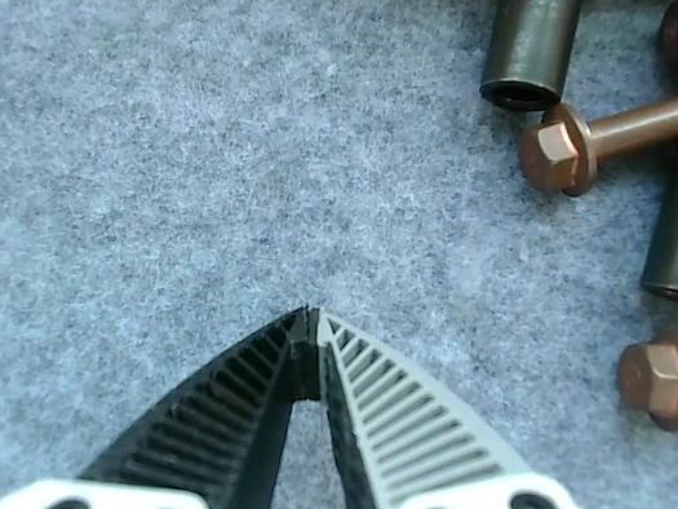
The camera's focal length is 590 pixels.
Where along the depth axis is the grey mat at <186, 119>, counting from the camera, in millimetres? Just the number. 127
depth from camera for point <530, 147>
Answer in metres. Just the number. 0.118
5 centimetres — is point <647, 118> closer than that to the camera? No
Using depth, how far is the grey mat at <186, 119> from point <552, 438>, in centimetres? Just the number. 10.3
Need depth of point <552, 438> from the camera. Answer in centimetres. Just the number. 12.4
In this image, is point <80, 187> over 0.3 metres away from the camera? No
